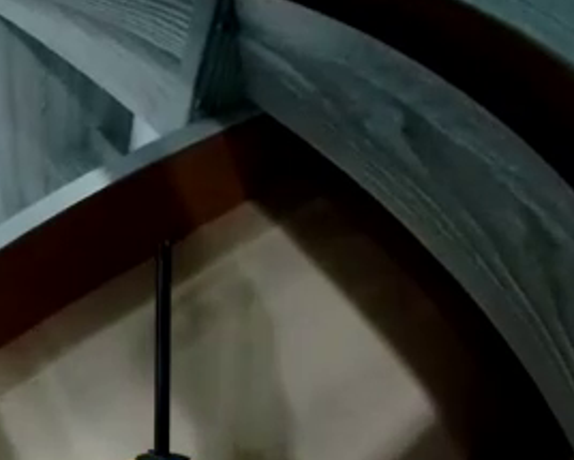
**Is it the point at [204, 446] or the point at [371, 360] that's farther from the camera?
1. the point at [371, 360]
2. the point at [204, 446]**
1

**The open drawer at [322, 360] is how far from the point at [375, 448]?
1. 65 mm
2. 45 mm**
2

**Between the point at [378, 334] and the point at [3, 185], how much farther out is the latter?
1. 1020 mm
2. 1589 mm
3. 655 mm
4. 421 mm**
4

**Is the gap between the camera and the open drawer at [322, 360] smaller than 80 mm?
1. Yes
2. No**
2

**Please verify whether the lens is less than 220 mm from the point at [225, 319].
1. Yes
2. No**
1

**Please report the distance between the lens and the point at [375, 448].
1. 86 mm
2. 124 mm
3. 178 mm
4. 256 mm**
2

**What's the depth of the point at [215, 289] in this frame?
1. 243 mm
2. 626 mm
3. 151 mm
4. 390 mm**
3

